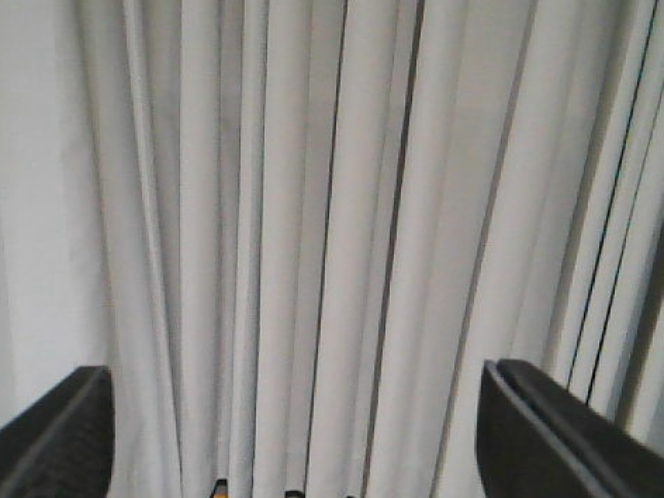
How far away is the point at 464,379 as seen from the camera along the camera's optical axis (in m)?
1.221

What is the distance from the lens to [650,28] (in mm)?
961

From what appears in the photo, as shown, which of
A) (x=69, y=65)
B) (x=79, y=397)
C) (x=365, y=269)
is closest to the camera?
(x=79, y=397)

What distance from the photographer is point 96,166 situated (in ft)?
3.438

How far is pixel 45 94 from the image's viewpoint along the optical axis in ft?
3.207

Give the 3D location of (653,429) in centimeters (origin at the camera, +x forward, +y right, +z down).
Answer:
(123.4, 55.2, 31.1)

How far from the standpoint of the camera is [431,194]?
107.8 cm

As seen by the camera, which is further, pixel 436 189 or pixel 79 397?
pixel 436 189

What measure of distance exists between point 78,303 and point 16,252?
123 millimetres

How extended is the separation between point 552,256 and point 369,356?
361mm

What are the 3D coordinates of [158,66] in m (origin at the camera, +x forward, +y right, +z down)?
(1.031, -0.259, -0.273)

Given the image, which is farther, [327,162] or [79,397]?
[327,162]

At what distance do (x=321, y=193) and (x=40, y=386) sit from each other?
22.12 inches

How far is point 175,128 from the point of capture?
3.566 feet

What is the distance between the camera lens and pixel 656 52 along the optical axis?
0.959 metres

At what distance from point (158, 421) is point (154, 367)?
0.398 feet

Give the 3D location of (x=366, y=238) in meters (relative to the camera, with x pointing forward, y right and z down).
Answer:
(1.146, 0.058, -0.017)

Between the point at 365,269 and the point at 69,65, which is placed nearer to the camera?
the point at 69,65

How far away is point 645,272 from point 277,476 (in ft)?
2.452

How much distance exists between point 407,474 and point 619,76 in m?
0.822

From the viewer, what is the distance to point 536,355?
3.999 feet

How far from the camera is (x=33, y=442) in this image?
0.085m

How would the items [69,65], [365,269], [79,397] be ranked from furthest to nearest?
[365,269]
[69,65]
[79,397]
